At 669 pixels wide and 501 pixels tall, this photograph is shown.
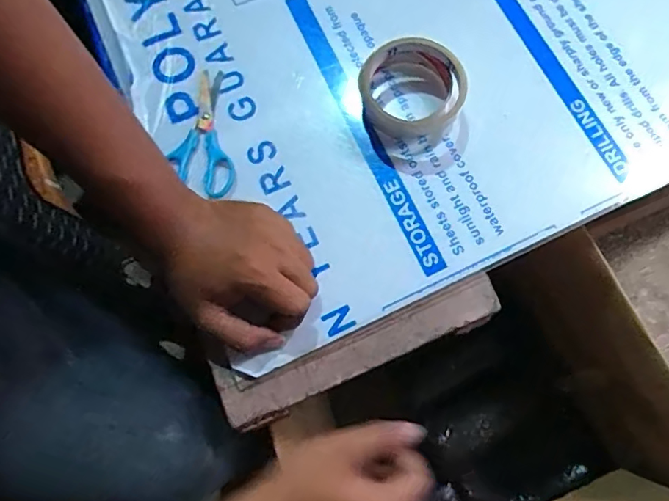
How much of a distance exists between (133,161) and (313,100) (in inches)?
6.95

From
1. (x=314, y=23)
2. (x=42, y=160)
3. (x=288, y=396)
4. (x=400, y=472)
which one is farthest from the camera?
(x=42, y=160)

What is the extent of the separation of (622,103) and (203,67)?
0.38 m

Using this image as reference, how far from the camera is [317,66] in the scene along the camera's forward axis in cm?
47.4

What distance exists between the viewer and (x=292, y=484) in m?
0.34

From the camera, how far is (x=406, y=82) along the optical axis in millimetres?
460

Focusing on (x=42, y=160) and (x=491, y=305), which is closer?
(x=491, y=305)

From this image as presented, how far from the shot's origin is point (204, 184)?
442 millimetres

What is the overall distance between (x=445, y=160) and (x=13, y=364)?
13.95 inches

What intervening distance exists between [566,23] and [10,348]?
0.53 metres

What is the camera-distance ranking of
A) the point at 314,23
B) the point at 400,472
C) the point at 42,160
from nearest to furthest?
the point at 400,472, the point at 314,23, the point at 42,160

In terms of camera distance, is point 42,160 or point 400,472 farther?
point 42,160

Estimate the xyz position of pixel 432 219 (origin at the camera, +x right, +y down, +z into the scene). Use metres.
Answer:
(0.085, -0.026, 0.422)

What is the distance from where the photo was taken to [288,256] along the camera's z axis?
38.5 centimetres

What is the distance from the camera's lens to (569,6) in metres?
0.47

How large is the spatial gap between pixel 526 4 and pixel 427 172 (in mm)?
208

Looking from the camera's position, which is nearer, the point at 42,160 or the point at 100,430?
the point at 100,430

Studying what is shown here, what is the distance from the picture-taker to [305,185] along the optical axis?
0.44m

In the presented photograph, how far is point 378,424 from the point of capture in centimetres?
36.0

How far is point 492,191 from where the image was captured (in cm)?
41.9

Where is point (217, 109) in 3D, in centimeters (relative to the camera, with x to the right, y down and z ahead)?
(-10.0, -12.5, 47.1)

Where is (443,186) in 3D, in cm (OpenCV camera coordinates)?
(9.5, -5.5, 42.7)

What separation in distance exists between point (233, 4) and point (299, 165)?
17.9 cm
